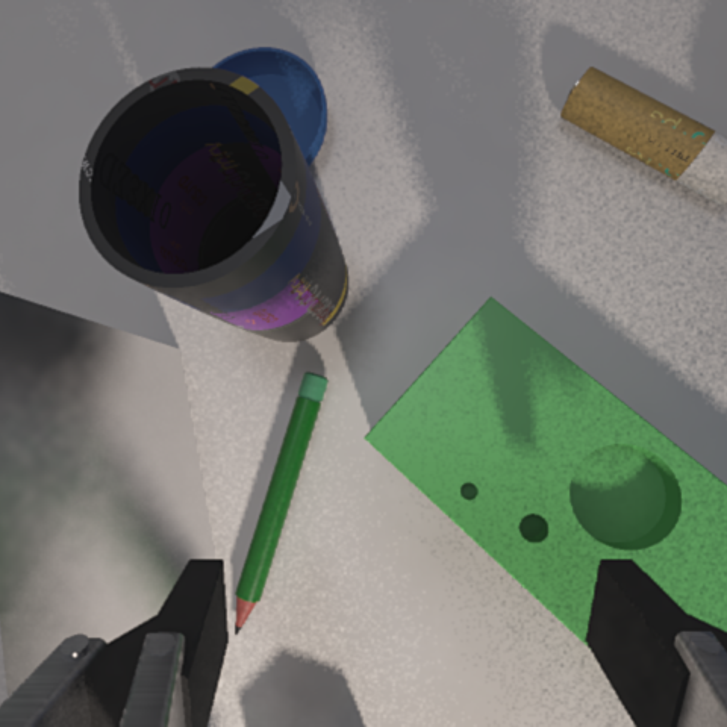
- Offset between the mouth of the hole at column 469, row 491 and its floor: 0.6 cm
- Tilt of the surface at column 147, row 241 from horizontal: 89 degrees
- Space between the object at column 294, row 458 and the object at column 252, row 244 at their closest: 1.3 cm
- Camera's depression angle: 79 degrees
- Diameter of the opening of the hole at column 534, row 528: 0.9 cm
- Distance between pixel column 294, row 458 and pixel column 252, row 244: 9.8 cm
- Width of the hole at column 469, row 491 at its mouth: 0.5 cm
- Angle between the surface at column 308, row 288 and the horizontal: 88 degrees
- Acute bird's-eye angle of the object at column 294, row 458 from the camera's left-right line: 73 degrees
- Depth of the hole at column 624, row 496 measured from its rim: 1.1 cm
